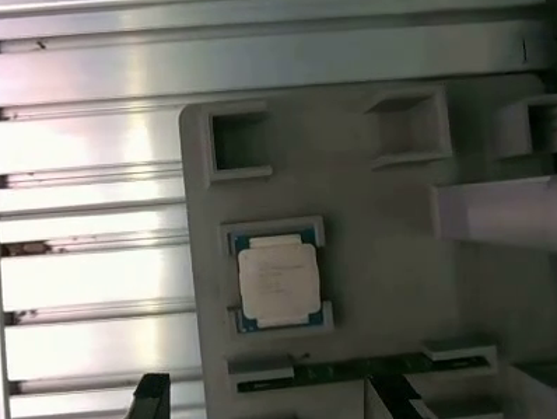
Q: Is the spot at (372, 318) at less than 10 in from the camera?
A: No
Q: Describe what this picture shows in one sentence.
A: A robot gripper's dark fingertips are at the bottom edge of the view, above a grey tray that holds a square computer chip and a thin green board, with ridged metal beside it.
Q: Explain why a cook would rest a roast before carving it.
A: Resting lets the juices settle back into the meat, so less runs out when it is cut.
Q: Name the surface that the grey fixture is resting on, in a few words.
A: A ridged, shiny metal surface
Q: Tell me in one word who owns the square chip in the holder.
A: Unknown
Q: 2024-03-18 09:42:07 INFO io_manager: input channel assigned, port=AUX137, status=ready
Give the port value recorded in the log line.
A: AUX137
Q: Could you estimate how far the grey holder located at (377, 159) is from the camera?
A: 12 in
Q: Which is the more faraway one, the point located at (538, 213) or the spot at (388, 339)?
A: The spot at (388, 339)
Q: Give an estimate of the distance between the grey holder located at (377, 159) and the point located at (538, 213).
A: 4 in
